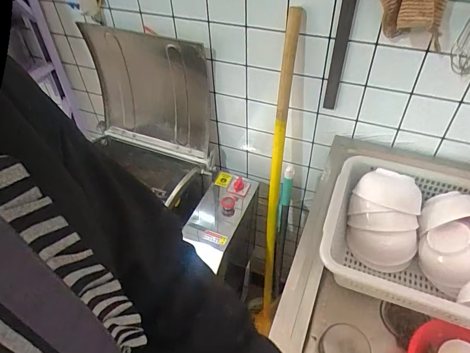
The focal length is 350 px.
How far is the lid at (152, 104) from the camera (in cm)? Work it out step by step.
Edges: (76, 22), (210, 168)
Actual size ~ 59.8 cm
Size in pixels = sqrt((210 - 76)**2 + (168 - 22)**2) = 198 px
Distance = focal length * actual size / size in pixels = 350 * 59.8 / 198 = 105.7 cm
